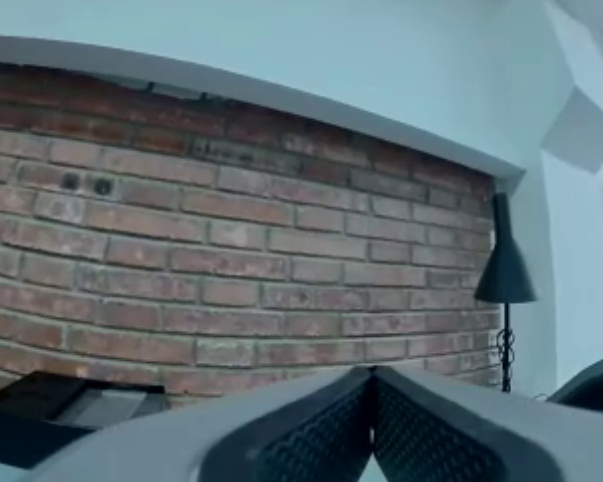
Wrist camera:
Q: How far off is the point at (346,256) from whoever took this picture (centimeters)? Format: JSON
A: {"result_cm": 69.9}
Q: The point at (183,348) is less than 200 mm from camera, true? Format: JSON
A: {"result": false}
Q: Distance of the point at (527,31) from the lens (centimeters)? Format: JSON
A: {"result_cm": 69.9}
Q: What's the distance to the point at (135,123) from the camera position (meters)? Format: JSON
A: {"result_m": 0.612}
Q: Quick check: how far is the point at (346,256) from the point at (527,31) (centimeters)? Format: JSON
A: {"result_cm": 98.4}
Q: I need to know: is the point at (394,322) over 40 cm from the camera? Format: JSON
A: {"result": true}
